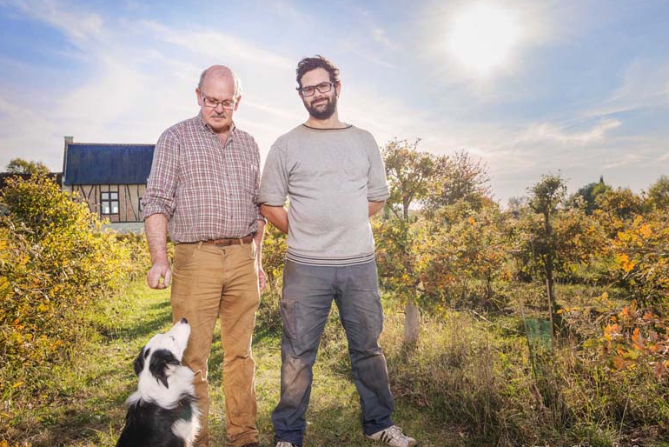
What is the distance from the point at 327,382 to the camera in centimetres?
409

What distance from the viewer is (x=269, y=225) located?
6.84m

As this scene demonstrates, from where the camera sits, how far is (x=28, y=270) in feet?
9.11

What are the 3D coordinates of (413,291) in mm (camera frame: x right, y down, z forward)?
(829, 719, 4583)

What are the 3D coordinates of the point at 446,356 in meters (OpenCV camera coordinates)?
(0.98, 1.17, 3.79)

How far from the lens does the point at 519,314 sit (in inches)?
218

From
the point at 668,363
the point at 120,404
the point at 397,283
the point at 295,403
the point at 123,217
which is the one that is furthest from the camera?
the point at 123,217

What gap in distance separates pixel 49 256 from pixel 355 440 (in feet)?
11.3

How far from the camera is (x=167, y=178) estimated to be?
2.54 metres

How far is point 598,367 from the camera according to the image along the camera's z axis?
3053 millimetres

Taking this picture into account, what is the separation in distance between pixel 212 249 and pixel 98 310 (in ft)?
15.9

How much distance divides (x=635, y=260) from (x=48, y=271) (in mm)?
5061

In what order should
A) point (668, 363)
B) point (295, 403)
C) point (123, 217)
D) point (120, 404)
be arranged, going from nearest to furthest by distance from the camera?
1. point (668, 363)
2. point (295, 403)
3. point (120, 404)
4. point (123, 217)

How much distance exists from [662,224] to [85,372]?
5205mm

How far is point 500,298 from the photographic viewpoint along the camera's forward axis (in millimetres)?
6991

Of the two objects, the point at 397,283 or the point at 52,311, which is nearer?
the point at 52,311

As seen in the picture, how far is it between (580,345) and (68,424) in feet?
13.1

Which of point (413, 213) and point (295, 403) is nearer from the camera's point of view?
point (295, 403)

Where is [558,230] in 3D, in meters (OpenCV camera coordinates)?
(3.88, 0.11, 7.53)

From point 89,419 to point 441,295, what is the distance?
332 cm

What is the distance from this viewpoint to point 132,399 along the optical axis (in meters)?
2.28

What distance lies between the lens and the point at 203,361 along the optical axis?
8.60ft

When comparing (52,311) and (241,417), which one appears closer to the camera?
(241,417)
